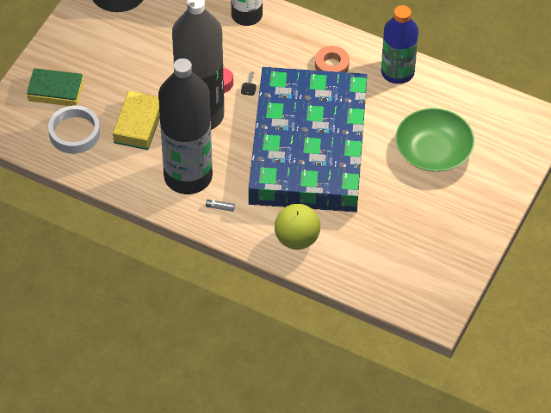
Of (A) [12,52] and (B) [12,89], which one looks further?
(A) [12,52]

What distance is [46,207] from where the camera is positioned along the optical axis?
15.433ft

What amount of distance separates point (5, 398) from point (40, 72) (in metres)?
0.85

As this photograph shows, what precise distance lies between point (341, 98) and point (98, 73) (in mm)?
463

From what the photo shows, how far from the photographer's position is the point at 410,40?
3821 millimetres

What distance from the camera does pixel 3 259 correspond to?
15.167 ft

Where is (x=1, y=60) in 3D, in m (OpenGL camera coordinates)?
(-0.644, 0.343, -4.949)

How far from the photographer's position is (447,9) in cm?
504.6

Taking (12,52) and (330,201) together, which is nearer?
(330,201)

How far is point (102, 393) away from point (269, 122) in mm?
904

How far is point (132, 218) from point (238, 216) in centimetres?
19.1

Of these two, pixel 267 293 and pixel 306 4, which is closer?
pixel 267 293

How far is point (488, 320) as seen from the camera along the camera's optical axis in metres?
4.54

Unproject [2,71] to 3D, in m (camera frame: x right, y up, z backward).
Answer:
(-0.640, 0.315, -4.929)

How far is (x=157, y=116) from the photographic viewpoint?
12.594 ft

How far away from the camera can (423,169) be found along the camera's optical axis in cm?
376.3

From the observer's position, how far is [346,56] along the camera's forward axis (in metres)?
3.93
